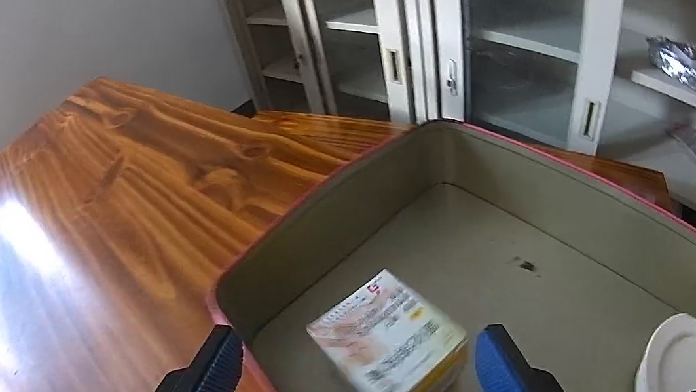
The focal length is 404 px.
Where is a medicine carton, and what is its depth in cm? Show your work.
Location: (388, 355)
Edges: (348, 383), (436, 306)
Span in the image = sqrt((436 - 348)**2 + (383 - 306)**2) = 117 px
True span ~ 4.7 cm
Distance from the camera = focal length * true span / span in the image = 404 * 4.7 / 117 = 16.2 cm
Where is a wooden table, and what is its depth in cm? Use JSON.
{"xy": [86, 195], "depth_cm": 35.7}
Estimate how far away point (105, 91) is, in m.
0.576
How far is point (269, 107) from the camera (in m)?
1.666
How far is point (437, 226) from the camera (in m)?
0.255
